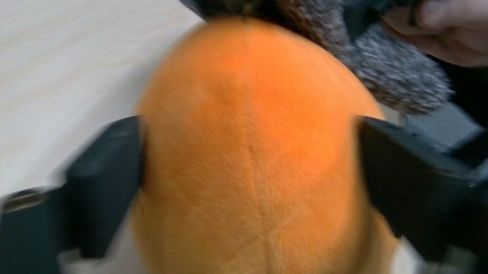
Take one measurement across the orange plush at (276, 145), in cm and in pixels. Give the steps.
Real size ≈ 6.3 cm
Edge pixels: (145, 145), (356, 145)
Apparent size = 356 - 145 = 211 px
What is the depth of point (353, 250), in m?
0.073
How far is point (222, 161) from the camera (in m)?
0.074
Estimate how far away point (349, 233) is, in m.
0.074
